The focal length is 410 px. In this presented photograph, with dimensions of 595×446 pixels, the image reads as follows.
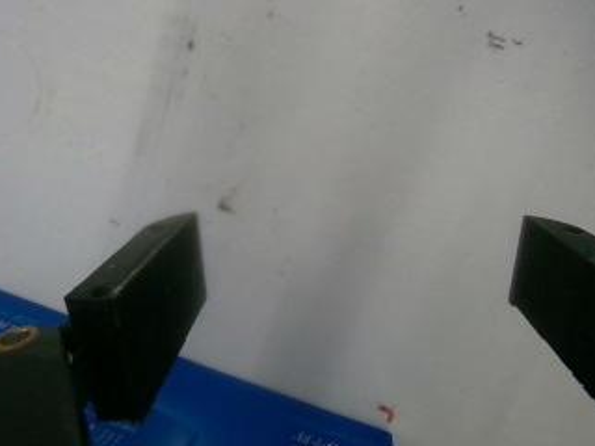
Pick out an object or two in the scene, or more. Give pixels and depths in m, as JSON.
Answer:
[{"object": "open-topped box", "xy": [229, 413], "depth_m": 0.190}]

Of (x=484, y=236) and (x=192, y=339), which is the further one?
(x=192, y=339)

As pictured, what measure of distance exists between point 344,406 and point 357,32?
0.603 ft

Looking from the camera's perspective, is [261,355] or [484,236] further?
[261,355]

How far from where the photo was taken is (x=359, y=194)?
0.624 ft

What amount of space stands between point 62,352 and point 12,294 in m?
0.194

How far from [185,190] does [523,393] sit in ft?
0.650

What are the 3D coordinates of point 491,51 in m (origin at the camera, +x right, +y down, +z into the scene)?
(0.085, -0.076, 0.173)

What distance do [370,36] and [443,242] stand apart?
0.100 m

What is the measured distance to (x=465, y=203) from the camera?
18.5 centimetres

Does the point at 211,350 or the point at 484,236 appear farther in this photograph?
the point at 211,350

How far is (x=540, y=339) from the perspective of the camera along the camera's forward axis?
19.3 centimetres

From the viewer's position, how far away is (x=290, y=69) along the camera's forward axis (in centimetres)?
18.4

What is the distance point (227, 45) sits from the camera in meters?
0.186

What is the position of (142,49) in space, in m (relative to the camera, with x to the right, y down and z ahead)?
(-0.072, -0.081, 0.190)

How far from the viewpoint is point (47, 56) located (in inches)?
7.73

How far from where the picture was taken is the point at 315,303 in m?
0.202

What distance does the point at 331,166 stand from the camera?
0.190m
